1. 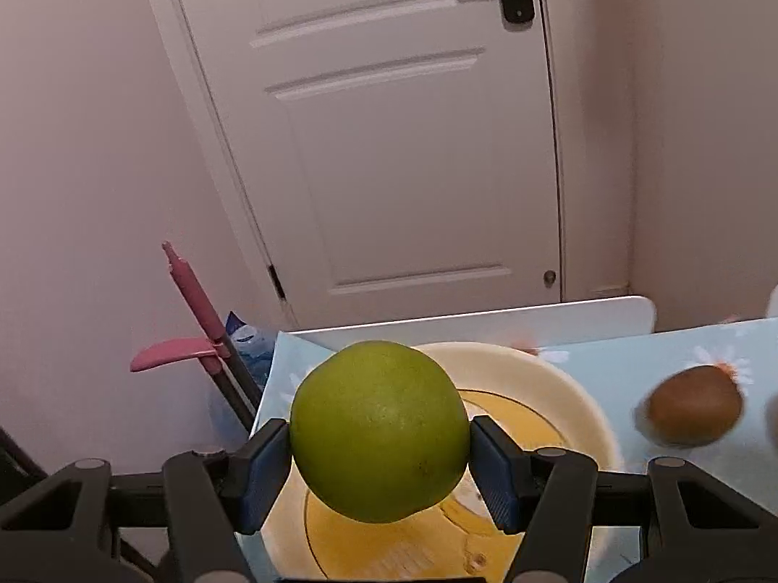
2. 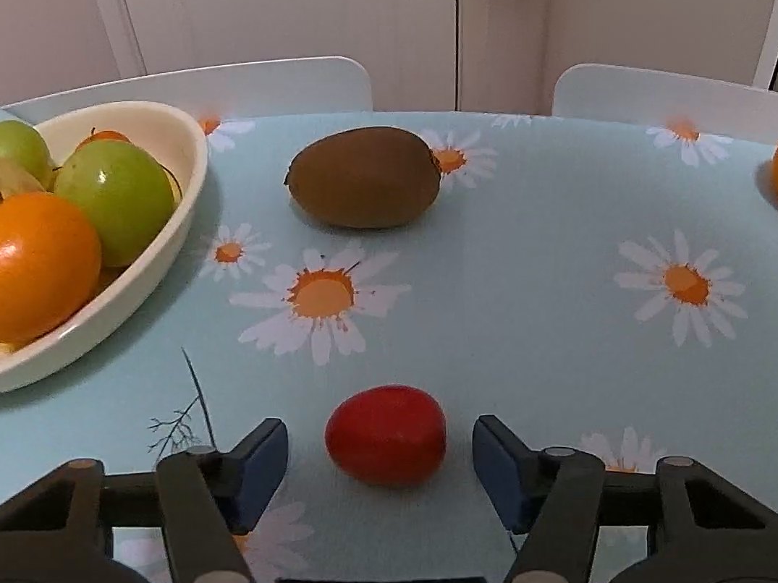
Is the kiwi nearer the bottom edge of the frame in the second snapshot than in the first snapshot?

No.

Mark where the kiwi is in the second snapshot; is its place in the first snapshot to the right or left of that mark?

Right.

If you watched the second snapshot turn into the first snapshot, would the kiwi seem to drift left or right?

Right.

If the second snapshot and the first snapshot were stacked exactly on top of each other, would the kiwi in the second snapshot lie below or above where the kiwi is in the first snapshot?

Above.

